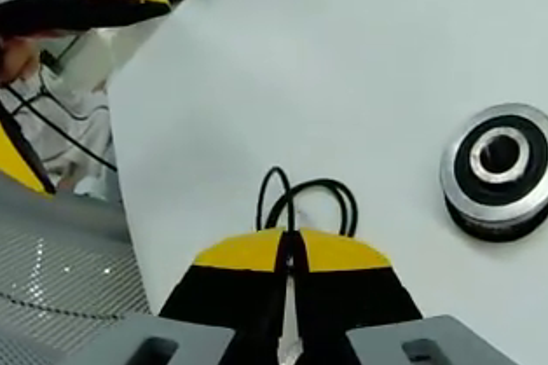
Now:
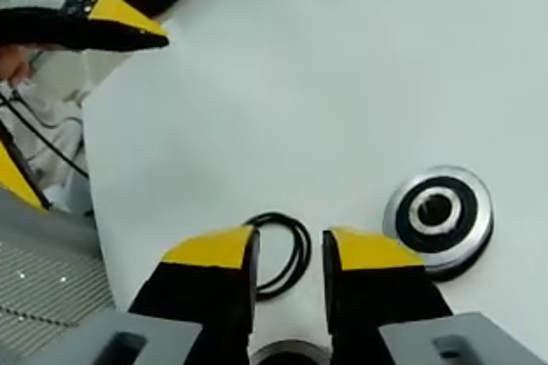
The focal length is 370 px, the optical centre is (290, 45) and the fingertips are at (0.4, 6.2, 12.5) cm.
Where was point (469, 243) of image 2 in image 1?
[543, 190]
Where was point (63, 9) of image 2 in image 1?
out of view
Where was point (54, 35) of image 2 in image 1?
[57, 20]
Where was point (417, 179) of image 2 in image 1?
[475, 121]
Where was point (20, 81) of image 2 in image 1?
[32, 74]
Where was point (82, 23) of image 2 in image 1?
[82, 2]
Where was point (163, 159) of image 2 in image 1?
[190, 137]
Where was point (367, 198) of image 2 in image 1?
[414, 156]
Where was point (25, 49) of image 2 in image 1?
[32, 40]
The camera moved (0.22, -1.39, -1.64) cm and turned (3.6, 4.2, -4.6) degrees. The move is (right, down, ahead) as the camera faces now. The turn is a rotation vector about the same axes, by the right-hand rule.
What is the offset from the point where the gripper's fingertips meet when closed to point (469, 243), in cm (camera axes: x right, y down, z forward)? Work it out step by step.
Same point in image 1: (543, 190)
Lens distortion: too large to triangulate
Depth by eye ~ 10.4 cm
Right of the camera ~ 6.2 cm
Down from the camera ~ 6.8 cm
From the fingertips = (right, down, depth) - fingertips = (6.2, 6.8, 10.4) - (0.4, 6.2, 12.5) = (5.8, 0.6, -2.1) cm
Between the fingers? no
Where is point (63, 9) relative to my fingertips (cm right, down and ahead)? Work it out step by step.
Same point in image 1: out of view, so can't triangulate
Depth by eye ~ 17.8 cm
Right of the camera ~ -12.6 cm
Down from the camera ~ -2.0 cm
From the fingertips = (right, down, depth) - fingertips = (-12.6, -2.0, 17.8) - (0.4, 6.2, 12.5) = (-13.0, -8.2, 5.3) cm
Between the fingers? no
